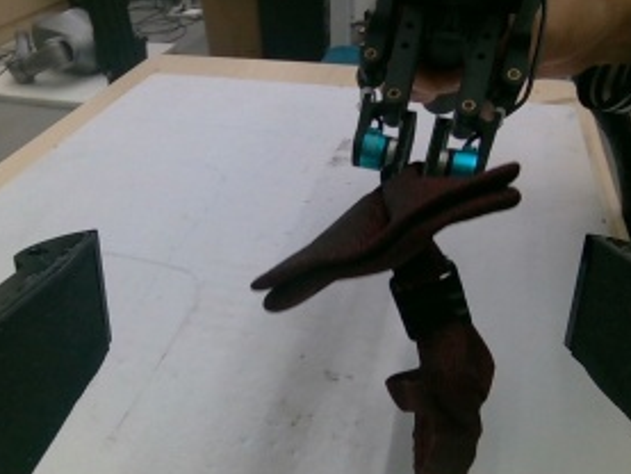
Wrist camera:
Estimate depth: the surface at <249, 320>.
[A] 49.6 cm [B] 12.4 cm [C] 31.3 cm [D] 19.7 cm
C
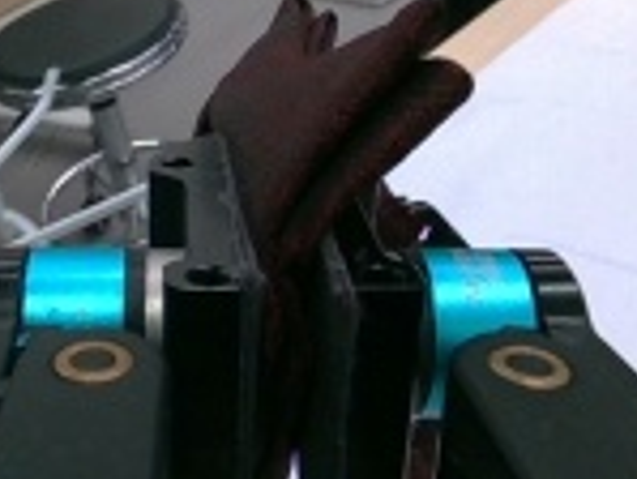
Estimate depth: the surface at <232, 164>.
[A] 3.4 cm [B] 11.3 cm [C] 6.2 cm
B
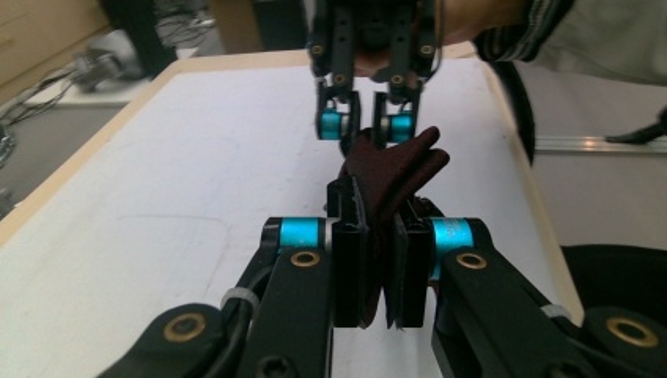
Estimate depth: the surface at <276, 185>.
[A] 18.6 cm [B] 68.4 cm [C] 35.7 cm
C
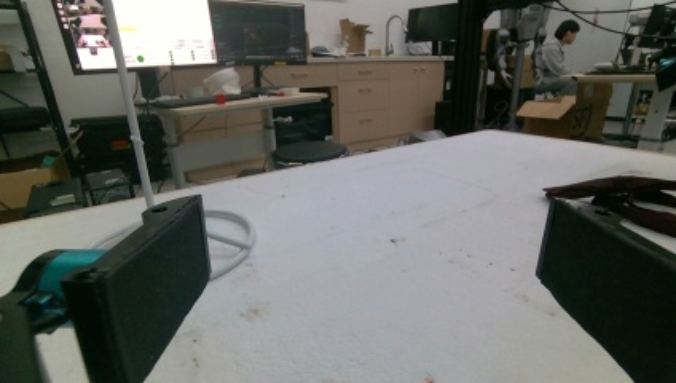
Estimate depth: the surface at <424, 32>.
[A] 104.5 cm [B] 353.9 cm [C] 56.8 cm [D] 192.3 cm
B
